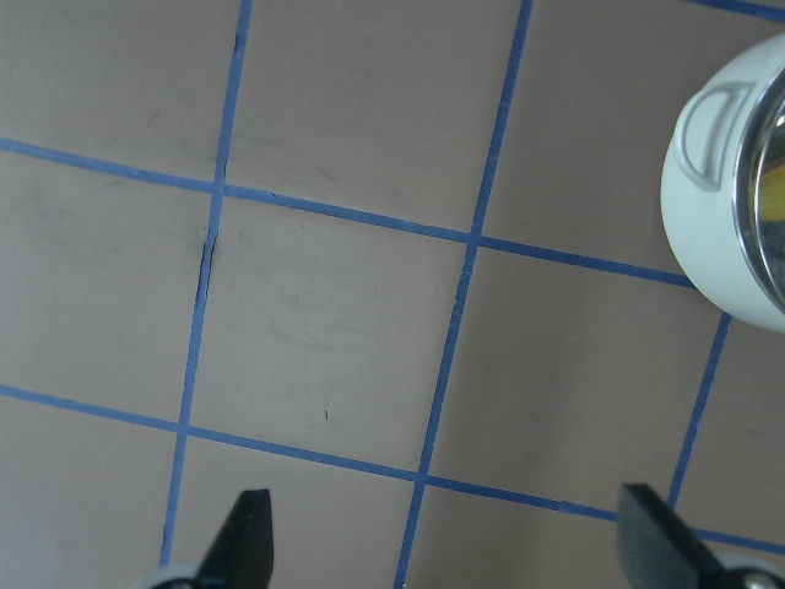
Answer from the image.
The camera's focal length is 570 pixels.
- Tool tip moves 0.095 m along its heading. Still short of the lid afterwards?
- Yes
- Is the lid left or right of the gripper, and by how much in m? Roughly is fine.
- 0.23 m right
